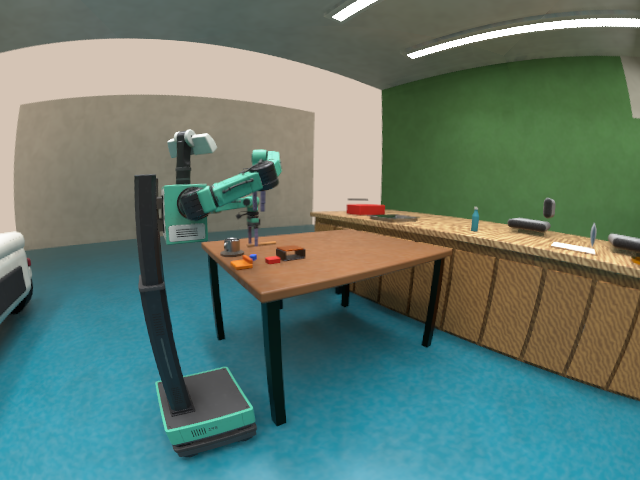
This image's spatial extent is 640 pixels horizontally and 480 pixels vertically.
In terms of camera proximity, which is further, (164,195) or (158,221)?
(158,221)

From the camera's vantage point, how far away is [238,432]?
104.5 centimetres

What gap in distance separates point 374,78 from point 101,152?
742.7 centimetres

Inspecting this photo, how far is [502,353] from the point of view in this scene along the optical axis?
1.742 meters

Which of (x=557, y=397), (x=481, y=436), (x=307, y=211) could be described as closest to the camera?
(x=481, y=436)

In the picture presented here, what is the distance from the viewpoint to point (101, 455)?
0.732 m

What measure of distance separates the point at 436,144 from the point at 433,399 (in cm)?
540.4

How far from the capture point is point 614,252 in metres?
1.300

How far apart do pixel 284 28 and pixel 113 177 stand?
5.836 metres

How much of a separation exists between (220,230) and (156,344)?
7539 millimetres

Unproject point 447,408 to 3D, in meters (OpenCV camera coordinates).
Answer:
(0.764, 1.010, 1.293)

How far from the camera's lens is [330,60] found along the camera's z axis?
4.855 m

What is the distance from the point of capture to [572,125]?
9.632 feet

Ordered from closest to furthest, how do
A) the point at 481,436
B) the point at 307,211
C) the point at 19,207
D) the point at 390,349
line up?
1. the point at 481,436
2. the point at 390,349
3. the point at 19,207
4. the point at 307,211

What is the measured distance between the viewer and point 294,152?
29.667ft

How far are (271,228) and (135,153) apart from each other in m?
4.859

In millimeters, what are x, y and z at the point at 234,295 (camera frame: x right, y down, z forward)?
(-1012, 657, 3074)

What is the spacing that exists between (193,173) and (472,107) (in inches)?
290.17

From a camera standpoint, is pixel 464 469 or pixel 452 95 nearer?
pixel 464 469

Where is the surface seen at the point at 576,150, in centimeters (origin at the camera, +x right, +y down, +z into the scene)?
(434.4, -151.6, 297.7)

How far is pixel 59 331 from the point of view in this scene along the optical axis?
1.664 metres

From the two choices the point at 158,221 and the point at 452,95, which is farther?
the point at 452,95

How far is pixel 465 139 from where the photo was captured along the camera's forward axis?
480.7cm
